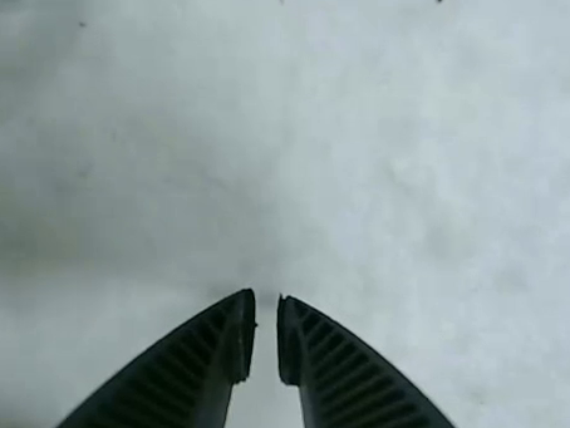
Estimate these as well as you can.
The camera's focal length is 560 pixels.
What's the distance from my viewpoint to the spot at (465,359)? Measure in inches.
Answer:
6 inches
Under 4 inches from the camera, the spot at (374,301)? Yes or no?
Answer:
No
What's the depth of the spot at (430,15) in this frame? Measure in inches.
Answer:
5 inches
